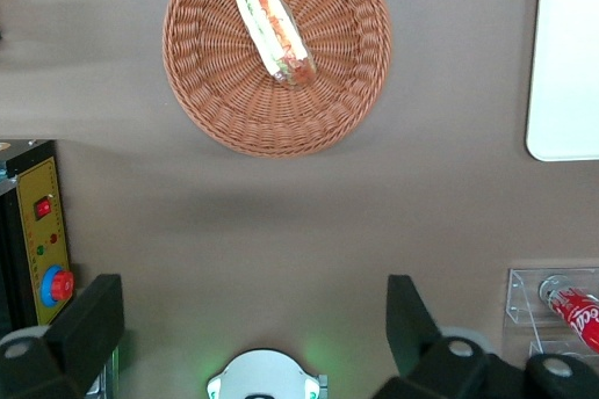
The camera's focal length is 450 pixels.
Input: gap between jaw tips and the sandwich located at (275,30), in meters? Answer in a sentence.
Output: From the fingertips, the distance to the sandwich located at (275,30) comes to 0.404 metres.
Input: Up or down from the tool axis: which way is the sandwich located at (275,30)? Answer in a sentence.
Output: In the gripper's frame, the vertical direction toward the sandwich located at (275,30) is up.
